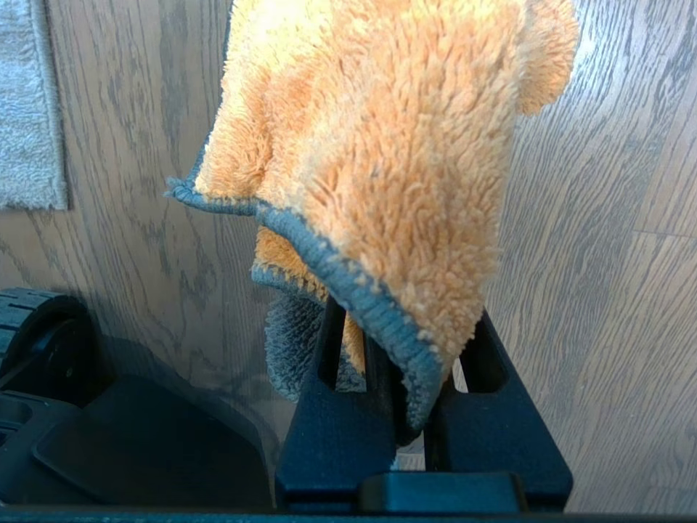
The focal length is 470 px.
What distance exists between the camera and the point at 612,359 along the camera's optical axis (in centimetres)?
48.4

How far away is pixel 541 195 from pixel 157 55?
35.7cm

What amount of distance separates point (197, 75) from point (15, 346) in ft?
0.926

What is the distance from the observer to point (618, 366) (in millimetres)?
488

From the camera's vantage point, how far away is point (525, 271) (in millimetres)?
449

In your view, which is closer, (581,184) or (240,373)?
(581,184)

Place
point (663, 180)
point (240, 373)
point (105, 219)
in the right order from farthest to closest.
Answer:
point (240, 373), point (105, 219), point (663, 180)

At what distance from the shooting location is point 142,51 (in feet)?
1.305

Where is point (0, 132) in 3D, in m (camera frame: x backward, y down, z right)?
(-0.416, -0.114, -0.309)

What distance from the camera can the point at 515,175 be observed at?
0.412m

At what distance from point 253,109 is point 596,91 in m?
0.359

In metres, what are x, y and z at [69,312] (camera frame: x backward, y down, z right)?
(-0.477, 0.051, -0.284)

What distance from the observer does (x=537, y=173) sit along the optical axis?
40.9 cm

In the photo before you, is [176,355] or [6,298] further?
[176,355]

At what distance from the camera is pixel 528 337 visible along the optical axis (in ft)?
1.572

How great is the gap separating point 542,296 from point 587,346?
0.081 m

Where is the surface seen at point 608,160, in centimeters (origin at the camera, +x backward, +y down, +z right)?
(-40.0, -8.8, 22.6)

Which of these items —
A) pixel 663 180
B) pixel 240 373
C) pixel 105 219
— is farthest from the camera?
pixel 240 373

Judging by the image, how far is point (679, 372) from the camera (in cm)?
48.4

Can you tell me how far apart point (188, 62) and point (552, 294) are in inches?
15.68

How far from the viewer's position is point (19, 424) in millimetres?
361

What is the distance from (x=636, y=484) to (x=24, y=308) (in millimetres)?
691
